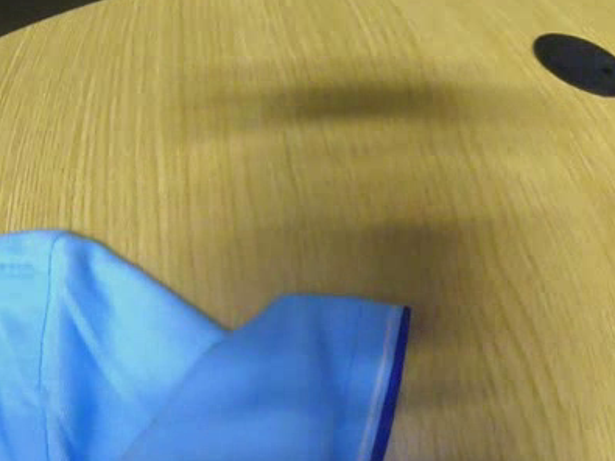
**How far is the spot at (607, 67) from where the picture was taken? A rough figure will do. Tell me briefly.**
203 millimeters.

**Determine whether the spot at (103, 383) is positioned farther from the camera than the spot at (598, 83). Return a boolean.**
false

**Which is farther out, the spot at (337, 249) or the spot at (544, 128)? Tell me briefly.**
That would be the spot at (544, 128).

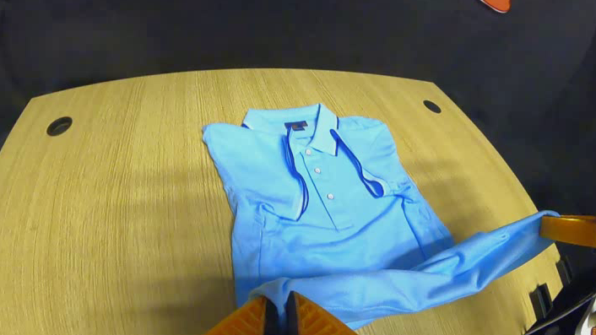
**How far is the spot at (236, 316) from where the picture was taken? A rough figure will do. Tell me briefly.**
107 millimeters.

**Determine whether the spot at (202, 237) is positioned farther from the camera than the spot at (344, 137). Return a boolean.**
false

**Which is farther out, the spot at (397, 103) or the spot at (264, 31)? Tell me briefly.**
That would be the spot at (397, 103).

